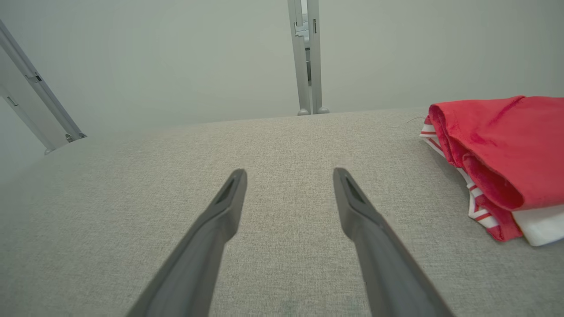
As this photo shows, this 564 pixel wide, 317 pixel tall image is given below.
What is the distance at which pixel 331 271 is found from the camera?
18.5cm

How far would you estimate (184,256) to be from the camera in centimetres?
6.5

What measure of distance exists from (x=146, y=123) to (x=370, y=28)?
0.864 metres

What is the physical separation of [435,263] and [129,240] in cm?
30.8

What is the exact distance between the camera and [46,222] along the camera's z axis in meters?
0.286

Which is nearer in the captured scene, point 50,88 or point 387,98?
point 387,98

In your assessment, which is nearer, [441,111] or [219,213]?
[219,213]

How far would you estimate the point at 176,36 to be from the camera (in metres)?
0.658

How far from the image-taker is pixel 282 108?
30.26 inches

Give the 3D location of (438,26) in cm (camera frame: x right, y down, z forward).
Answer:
(42.1, -34.6, 56.0)

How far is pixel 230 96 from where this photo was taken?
2.495ft

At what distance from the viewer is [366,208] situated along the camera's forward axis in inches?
3.15

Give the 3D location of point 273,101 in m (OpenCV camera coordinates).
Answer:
(-0.025, -0.189, 0.757)

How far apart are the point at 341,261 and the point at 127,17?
0.854 metres

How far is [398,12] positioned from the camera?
0.558m

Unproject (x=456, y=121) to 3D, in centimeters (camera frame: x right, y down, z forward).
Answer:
(20.1, -3.9, 24.3)

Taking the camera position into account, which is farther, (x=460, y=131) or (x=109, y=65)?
(x=109, y=65)

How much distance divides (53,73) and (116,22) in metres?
0.378

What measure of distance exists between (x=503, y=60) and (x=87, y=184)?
1.020 m

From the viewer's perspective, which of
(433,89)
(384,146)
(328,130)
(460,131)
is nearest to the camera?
(460,131)

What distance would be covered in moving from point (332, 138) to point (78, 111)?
3.493ft

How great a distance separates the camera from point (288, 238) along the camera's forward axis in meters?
0.213

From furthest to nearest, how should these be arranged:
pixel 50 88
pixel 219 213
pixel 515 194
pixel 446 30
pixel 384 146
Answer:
1. pixel 50 88
2. pixel 446 30
3. pixel 384 146
4. pixel 515 194
5. pixel 219 213
